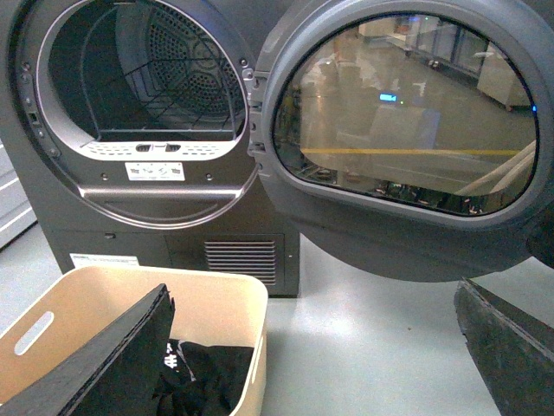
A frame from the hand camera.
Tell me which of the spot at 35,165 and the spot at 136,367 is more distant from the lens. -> the spot at 35,165
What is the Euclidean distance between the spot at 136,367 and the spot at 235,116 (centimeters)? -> approx. 69.5 cm
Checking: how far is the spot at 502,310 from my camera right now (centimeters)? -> approx. 8.2 cm
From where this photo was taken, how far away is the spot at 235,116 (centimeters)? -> approx. 72.9 cm
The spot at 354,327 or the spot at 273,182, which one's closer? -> the spot at 273,182
